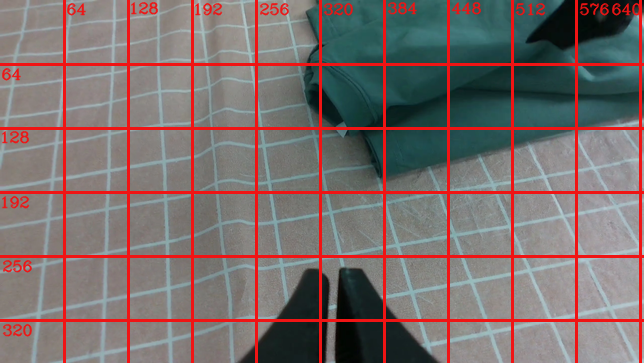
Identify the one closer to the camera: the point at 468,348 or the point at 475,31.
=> The point at 468,348.
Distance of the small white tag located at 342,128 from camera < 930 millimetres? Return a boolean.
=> True
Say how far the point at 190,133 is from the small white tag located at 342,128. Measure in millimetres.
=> 145 millimetres.
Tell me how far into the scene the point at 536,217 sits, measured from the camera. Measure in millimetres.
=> 387 millimetres.
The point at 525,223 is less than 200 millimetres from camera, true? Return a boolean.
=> False
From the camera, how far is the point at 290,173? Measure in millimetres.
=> 408 millimetres.
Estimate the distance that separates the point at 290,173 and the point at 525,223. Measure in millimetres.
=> 205 millimetres.
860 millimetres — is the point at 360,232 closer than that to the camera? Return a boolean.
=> True
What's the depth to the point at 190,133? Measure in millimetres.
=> 432 millimetres.
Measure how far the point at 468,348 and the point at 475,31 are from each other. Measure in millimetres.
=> 305 millimetres.
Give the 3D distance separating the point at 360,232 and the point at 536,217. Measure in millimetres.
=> 151 millimetres.
